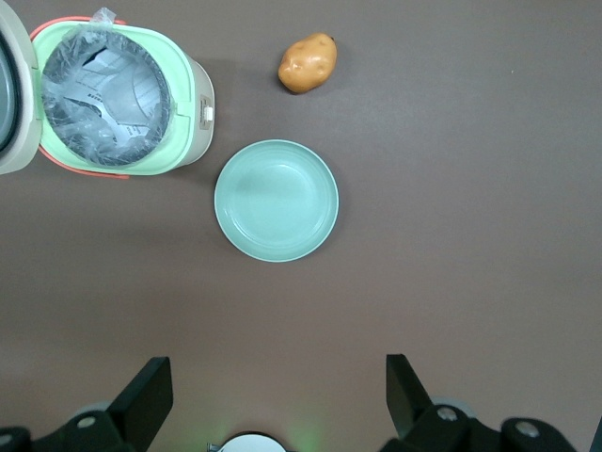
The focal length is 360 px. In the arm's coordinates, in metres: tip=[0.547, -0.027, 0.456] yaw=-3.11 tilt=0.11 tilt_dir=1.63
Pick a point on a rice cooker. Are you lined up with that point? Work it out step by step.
Rice cooker: at (113, 99)
Spot straight below the gripper: (299, 193)
Error right in the picture: about -0.192 m
Error up in the picture: about 0.134 m
Picture right, in the arm's axes = (cos(yaw), sin(yaw)) = (cos(-3.11), sin(-3.11)) = (-1.000, -0.032)
Picture up, in the arm's axes = (-sin(yaw), cos(yaw)) = (0.032, -1.000)
Move = error right * picture right + error up * picture up = -0.192 * (-1.000, -0.032) + 0.134 * (0.032, -1.000) = (0.196, -0.128) m
New position = tip + move = (0.547, -0.027) + (0.196, -0.128) = (0.743, -0.155) m
Distance to move = sqrt(0.196^2 + (-0.128)^2) = 0.234 m
Lined up (within 0.02 m)? 0.234 >= 0.02, so no
